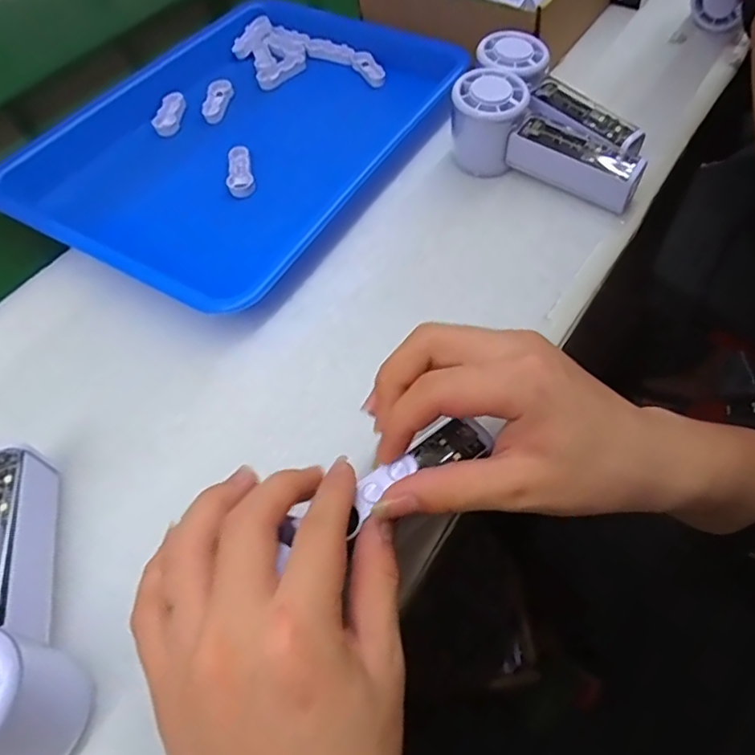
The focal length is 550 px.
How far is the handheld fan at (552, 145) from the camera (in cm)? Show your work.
Endpoints: (450, 110), (646, 161)
Actual size ≈ 15.4 cm
Size in pixels = √((646 - 450)² + (161 - 110)²) = 203 px
Distance = focal length · actual size / size in pixels = 550 · 15.4 / 203 = 41.7 cm
